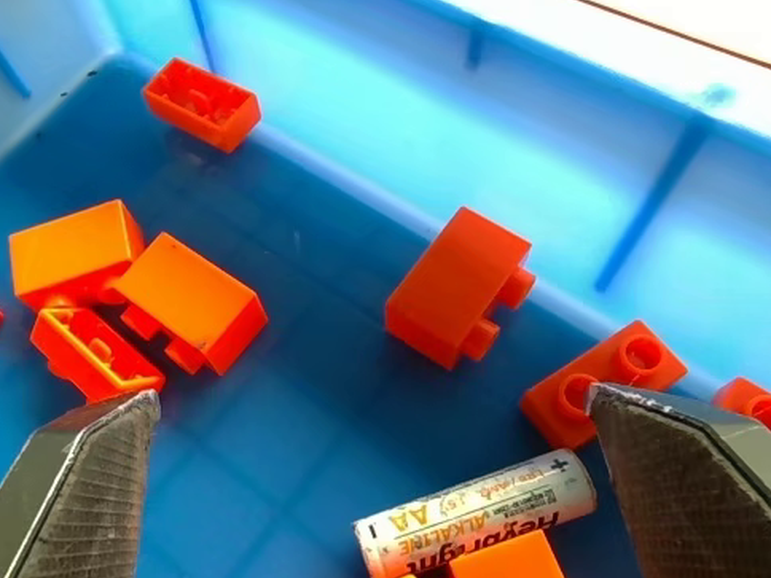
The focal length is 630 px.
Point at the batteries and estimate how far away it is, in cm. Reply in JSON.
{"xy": [475, 508], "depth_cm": 12.7}
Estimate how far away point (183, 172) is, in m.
0.182
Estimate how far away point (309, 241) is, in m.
0.166
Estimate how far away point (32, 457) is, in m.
0.070
